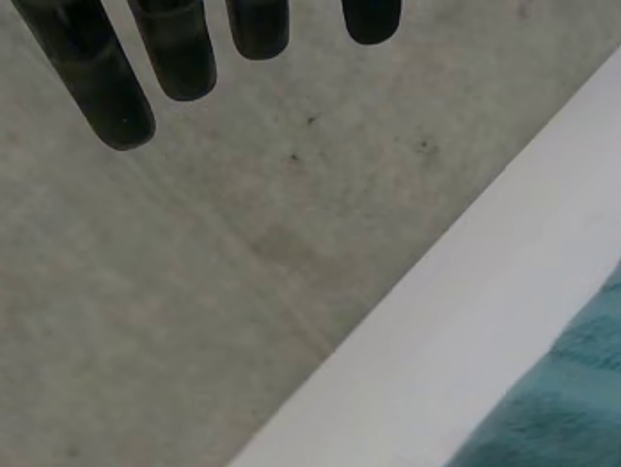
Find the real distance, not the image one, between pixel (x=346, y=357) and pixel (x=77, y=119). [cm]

Approximately 29.4 cm.

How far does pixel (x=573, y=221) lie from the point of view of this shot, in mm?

Approximately 467 mm.

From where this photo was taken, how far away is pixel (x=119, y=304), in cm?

Approximately 58.9 cm.

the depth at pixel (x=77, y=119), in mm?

Approximately 598 mm.

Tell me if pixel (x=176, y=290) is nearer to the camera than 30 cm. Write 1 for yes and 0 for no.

0

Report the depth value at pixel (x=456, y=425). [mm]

Approximately 358 mm.

